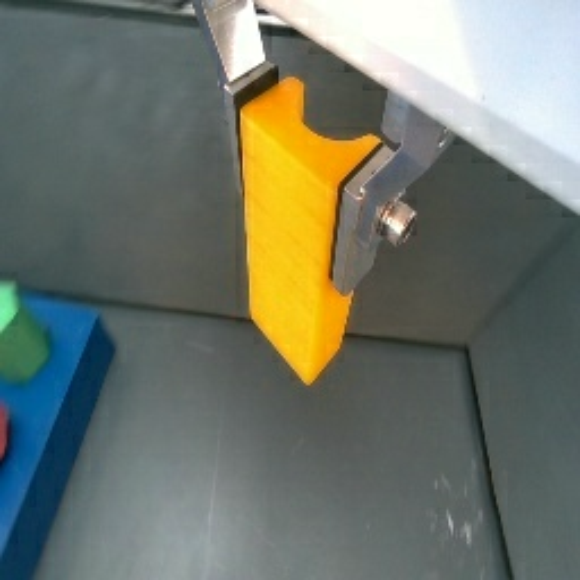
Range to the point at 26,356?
27.6 centimetres.

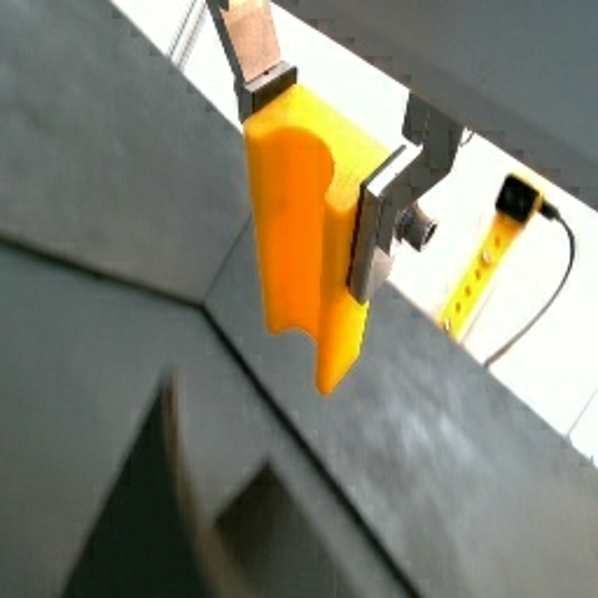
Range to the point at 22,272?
25.7 centimetres.

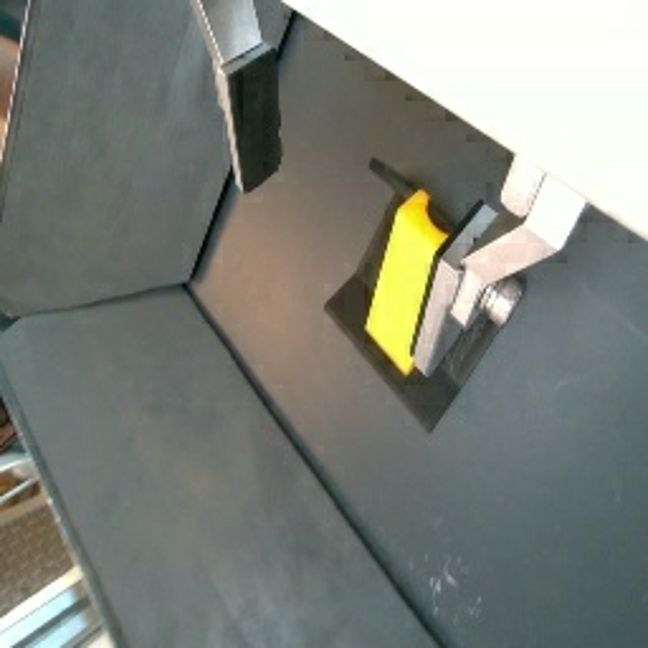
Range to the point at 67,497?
39.2 centimetres.

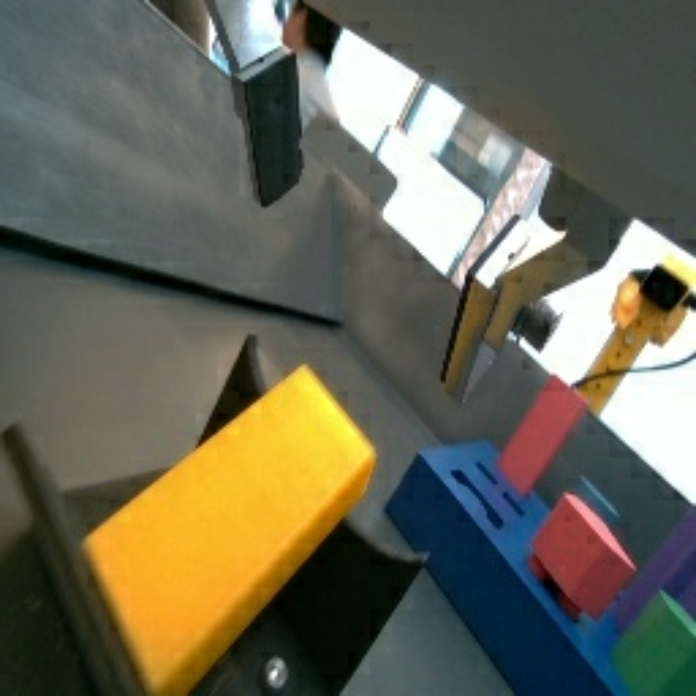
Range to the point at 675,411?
201.6 centimetres.

